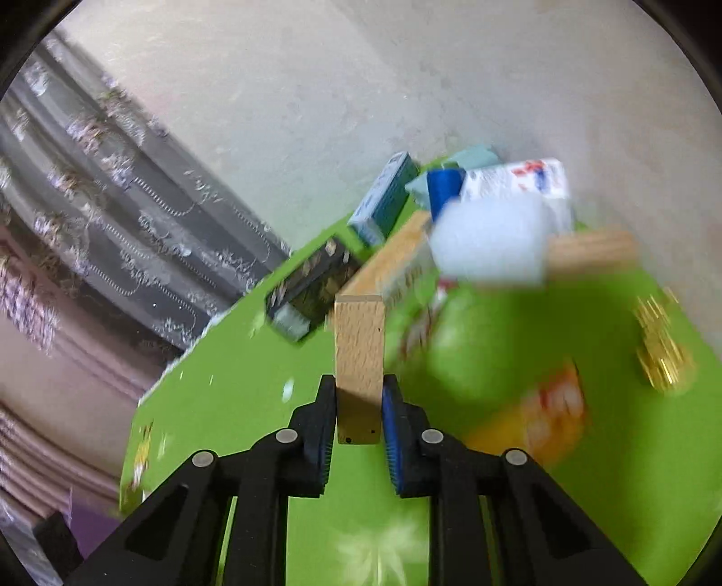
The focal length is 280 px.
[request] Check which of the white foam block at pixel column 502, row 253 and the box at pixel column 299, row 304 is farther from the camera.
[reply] box
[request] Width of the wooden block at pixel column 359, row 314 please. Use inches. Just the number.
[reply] 0.7
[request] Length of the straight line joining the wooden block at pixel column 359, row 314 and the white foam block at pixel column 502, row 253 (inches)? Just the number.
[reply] 3.1
